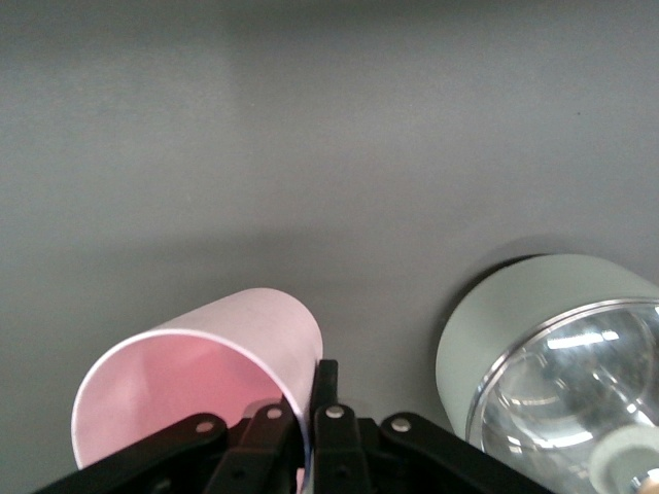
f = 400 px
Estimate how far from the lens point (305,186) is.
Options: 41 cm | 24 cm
41 cm

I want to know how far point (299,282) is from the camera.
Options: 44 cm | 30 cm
44 cm

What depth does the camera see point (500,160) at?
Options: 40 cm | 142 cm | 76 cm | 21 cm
40 cm

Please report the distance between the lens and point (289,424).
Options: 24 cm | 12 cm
12 cm

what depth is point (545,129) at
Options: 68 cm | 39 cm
39 cm

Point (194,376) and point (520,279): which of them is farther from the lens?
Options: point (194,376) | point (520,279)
point (520,279)

